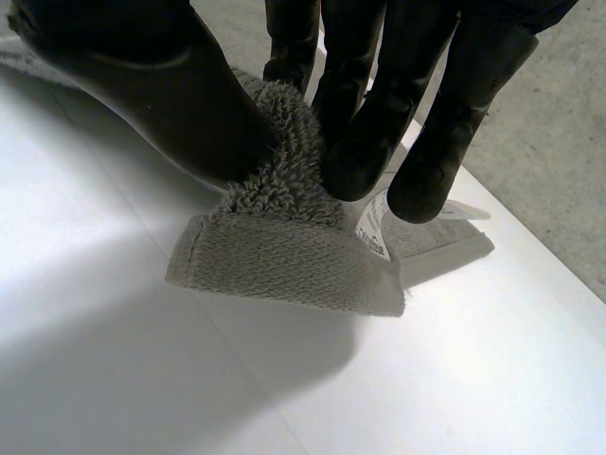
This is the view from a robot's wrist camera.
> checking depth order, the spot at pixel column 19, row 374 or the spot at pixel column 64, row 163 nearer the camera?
the spot at pixel column 19, row 374
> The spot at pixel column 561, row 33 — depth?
48.7 cm
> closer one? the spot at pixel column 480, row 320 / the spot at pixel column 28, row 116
the spot at pixel column 28, row 116
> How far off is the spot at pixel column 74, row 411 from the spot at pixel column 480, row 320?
25.9 cm
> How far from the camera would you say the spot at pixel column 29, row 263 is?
12.7 cm
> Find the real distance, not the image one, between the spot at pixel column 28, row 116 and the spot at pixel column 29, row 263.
8.0 cm
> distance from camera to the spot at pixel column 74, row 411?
10.8 cm
